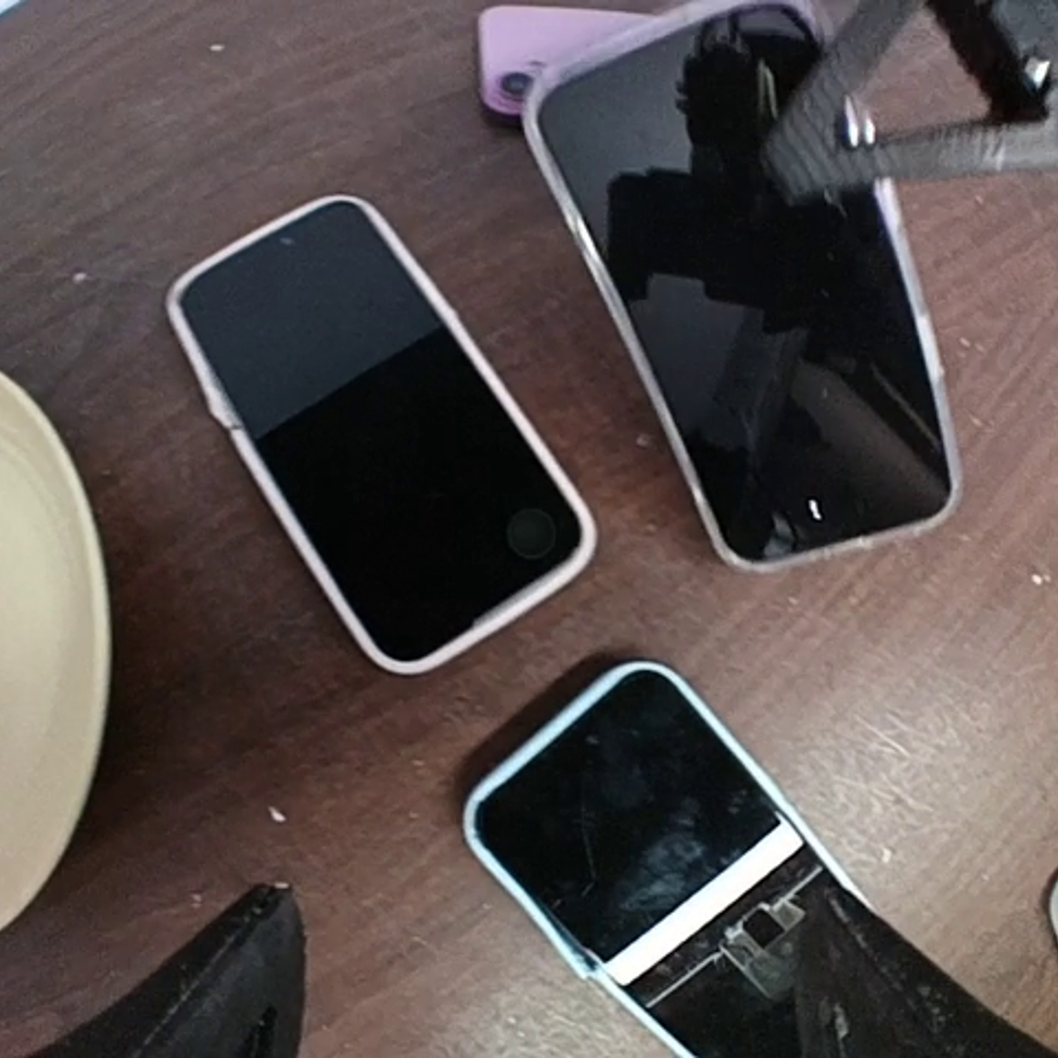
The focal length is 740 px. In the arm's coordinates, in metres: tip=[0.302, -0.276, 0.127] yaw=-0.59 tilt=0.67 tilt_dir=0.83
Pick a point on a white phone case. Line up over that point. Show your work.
White phone case: pixel (223, 413)
Spot straight below the gripper: (506, 832)
Gap right in the image: about -0.090 m
Gap up in the image: about 0.119 m
Image right, in the arm's axes = (cos(yaw), sin(yaw)) = (cos(-0.59), sin(-0.59)) = (0.831, -0.556)
Image up, in the arm's axes = (-sin(yaw), cos(yaw)) = (0.556, 0.831)
Move = gap right * image right + gap up * image up = -0.090 * (0.831, -0.556) + 0.119 * (0.556, 0.831) = (-0.009, 0.149) m
New position = tip + move = (0.302, -0.276) + (-0.009, 0.149) = (0.293, -0.127) m
Length of the move = sqrt((-0.009)^2 + 0.149^2) = 0.149 m
Lined up before the move (within 0.02 m)? 0.149 >= 0.02, so no
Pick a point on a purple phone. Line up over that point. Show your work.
Purple phone: pixel (521, 38)
Spot straight below the gripper: (506, 832)
Gap right in the image: about -0.002 m
Gap up in the image: about 0.294 m
Image right, in the arm's axes = (cos(yaw), sin(yaw)) = (cos(-0.59), sin(-0.59)) = (0.831, -0.556)
Image up, in the arm's axes = (-sin(yaw), cos(yaw)) = (0.556, 0.831)
Move = gap right * image right + gap up * image up = -0.002 * (0.831, -0.556) + 0.294 * (0.556, 0.831) = (0.162, 0.245) m
New position = tip + move = (0.302, -0.276) + (0.162, 0.245) = (0.464, -0.031) m
Length of the move = sqrt(0.162^2 + 0.245^2) = 0.294 m
Lined up before the move (within 0.02 m)? 0.294 >= 0.02, so no
